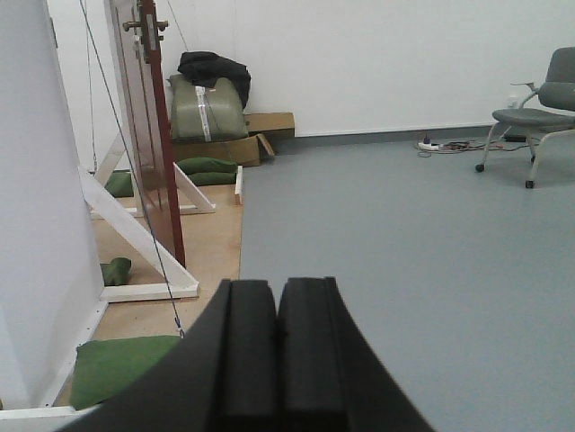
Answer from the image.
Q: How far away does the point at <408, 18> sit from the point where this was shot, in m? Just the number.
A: 3.872
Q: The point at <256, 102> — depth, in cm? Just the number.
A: 406.1
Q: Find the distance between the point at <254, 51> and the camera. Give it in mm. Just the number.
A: 3910
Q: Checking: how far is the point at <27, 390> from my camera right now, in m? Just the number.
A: 1.179
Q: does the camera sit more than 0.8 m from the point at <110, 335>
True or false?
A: True
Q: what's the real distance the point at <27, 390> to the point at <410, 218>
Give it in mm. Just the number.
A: 1973
